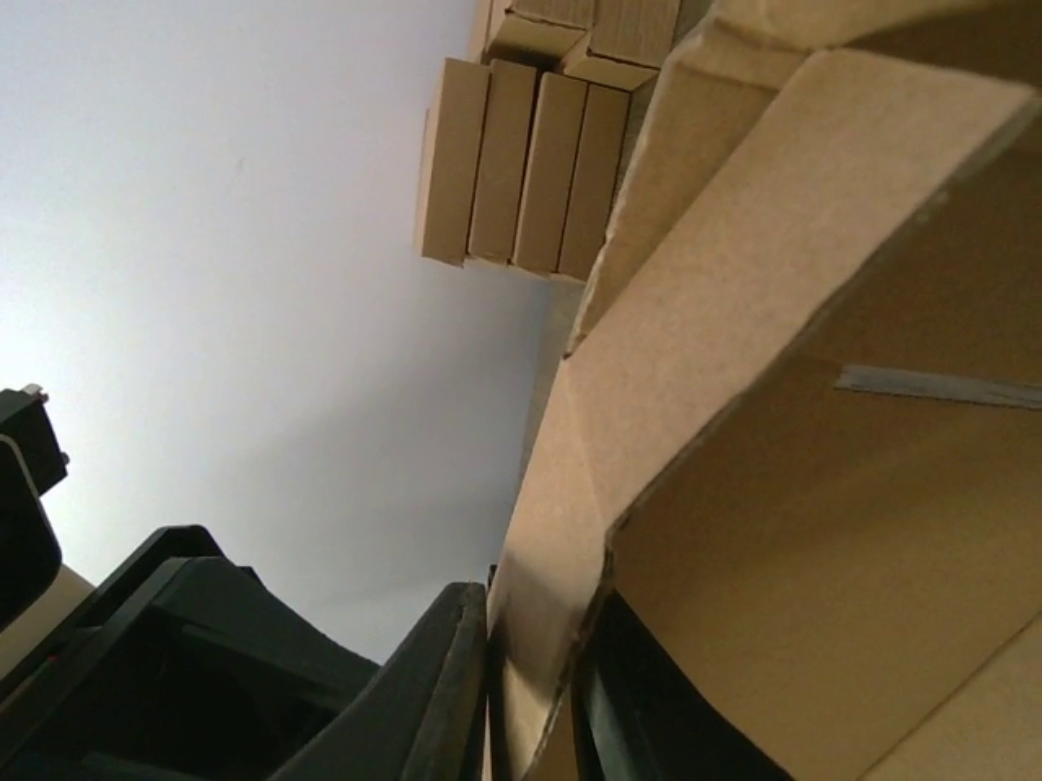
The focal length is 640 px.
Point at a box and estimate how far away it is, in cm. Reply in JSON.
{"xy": [453, 126], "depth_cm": 42.5}
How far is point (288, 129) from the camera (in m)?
0.59
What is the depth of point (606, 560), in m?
0.06
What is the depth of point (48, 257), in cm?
57.1
